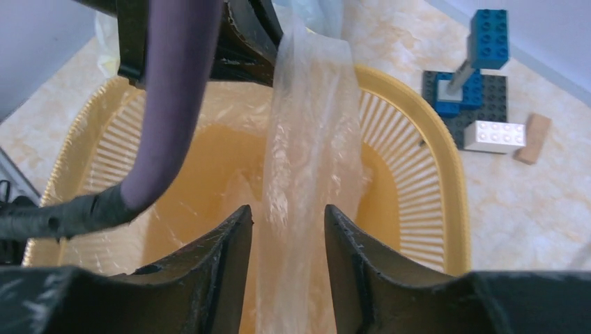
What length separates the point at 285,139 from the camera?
0.551 ft

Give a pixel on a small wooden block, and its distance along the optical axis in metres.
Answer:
(532, 139), 0.444 metres

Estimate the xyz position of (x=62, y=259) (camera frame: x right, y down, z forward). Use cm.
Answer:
(-15.3, 5.9, 19.5)

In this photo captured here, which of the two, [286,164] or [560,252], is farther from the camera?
[560,252]

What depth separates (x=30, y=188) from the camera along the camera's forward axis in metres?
0.514

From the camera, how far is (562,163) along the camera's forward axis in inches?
17.55

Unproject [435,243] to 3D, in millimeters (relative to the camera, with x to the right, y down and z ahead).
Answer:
(85, 45, 183)

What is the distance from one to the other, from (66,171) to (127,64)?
9.7 cm

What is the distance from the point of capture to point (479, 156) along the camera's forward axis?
18.08 inches

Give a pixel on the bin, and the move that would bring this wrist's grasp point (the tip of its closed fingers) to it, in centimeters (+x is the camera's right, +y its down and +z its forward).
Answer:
(432, 139), offset (8.4, -3.8, 2.8)

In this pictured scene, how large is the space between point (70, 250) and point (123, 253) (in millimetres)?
39

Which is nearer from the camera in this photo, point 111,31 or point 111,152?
point 111,152

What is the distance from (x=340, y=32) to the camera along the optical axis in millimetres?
397

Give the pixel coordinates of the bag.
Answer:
(310, 139)

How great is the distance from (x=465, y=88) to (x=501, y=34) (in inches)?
5.49

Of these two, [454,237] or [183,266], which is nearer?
[183,266]

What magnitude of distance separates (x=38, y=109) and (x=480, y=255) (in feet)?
2.590

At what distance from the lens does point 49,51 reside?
0.585 metres

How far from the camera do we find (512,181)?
447 millimetres

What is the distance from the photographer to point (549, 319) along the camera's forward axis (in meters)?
0.031
